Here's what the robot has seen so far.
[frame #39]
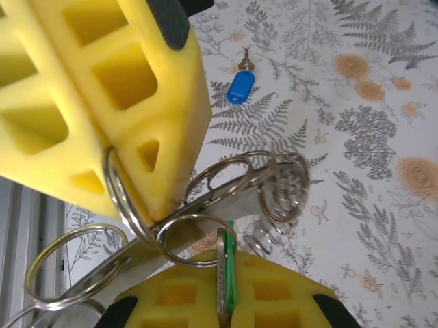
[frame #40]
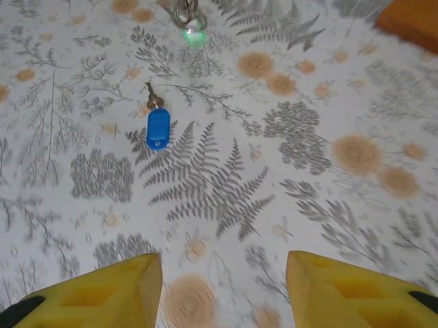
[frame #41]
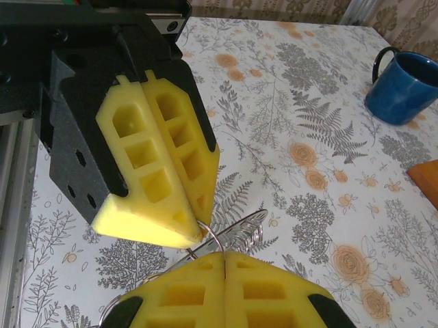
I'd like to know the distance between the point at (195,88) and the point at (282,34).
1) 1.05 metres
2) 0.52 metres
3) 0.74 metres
2) 0.52 metres
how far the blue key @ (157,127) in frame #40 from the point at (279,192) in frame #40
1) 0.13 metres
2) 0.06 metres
1) 0.13 metres
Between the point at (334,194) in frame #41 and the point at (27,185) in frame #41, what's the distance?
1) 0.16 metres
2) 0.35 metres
2) 0.35 metres
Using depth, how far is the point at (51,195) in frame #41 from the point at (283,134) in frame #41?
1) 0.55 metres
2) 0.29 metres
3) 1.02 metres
2) 0.29 metres
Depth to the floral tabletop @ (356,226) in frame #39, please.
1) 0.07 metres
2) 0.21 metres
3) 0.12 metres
2) 0.21 metres
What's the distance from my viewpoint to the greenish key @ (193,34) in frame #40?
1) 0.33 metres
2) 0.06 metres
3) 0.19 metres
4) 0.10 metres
1) 0.33 metres
